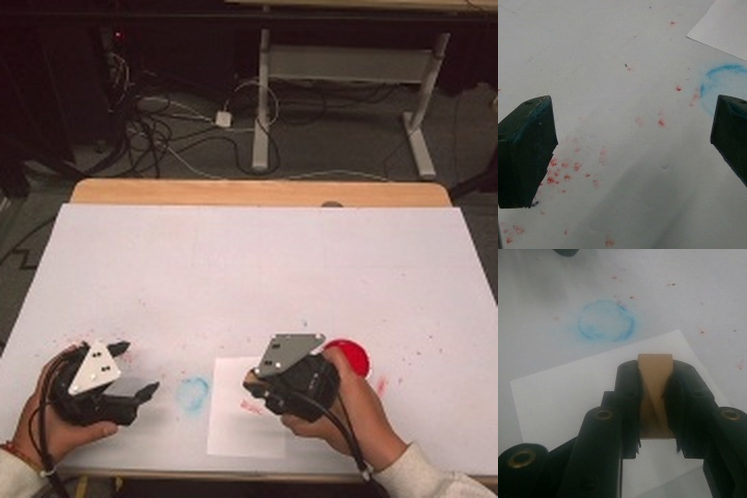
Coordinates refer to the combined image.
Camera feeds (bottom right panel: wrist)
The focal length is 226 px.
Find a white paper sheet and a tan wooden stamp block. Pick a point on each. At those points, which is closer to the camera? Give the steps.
White paper sheet: pixel (567, 400), depth ≈ 16.4 cm
Tan wooden stamp block: pixel (654, 397), depth ≈ 9.3 cm
Depths: 9.3 < 16.4
Answer: tan wooden stamp block
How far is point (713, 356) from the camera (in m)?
0.192
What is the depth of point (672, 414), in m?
0.087
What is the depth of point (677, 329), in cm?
20.0
